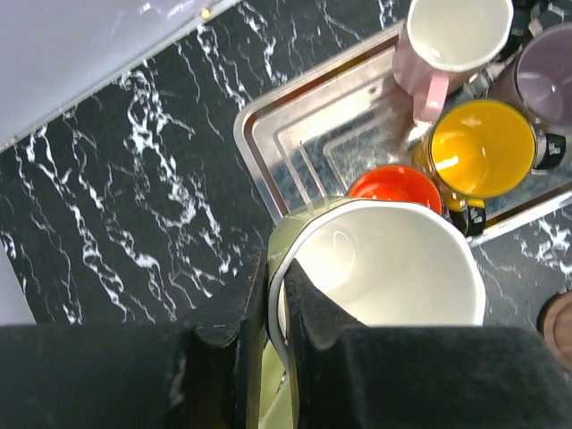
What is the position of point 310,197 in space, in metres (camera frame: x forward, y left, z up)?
(0.409, -0.036, 0.022)

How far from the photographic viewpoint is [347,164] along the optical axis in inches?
15.90

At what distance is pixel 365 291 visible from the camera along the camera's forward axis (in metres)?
0.180

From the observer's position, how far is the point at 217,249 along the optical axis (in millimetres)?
424

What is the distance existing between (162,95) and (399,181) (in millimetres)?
312

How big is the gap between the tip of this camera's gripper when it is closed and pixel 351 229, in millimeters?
49

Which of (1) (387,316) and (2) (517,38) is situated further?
(2) (517,38)

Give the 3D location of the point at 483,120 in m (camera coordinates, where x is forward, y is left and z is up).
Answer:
(0.327, -0.192, 0.091)

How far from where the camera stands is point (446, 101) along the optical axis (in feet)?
1.275

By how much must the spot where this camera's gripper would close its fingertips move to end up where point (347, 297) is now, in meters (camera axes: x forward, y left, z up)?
(0.035, -0.037, -0.023)

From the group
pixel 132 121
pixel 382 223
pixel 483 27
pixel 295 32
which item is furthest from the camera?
pixel 132 121

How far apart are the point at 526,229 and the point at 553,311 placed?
88 mm

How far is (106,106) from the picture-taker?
45.6 centimetres

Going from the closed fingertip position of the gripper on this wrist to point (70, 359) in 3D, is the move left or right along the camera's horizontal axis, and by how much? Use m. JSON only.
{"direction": "left", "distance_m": 0.017}

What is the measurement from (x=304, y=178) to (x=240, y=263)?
0.125 metres

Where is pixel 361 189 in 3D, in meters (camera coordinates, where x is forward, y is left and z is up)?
(0.322, -0.075, 0.025)

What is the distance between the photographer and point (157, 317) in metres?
0.432

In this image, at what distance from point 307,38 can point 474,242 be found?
30.2cm

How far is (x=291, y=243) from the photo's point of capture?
122 mm

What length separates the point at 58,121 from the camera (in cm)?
46.7

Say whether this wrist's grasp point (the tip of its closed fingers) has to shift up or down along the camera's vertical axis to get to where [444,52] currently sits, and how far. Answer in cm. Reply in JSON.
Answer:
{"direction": "up", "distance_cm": 15.6}

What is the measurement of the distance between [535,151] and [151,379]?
0.355 metres

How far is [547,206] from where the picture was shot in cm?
36.1

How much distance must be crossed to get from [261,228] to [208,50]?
0.234 meters

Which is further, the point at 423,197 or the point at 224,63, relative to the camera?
the point at 224,63

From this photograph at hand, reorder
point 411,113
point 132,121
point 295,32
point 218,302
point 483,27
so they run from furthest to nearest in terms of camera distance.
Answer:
point 132,121 → point 295,32 → point 411,113 → point 483,27 → point 218,302

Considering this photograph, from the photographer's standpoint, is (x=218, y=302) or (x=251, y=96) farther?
(x=251, y=96)
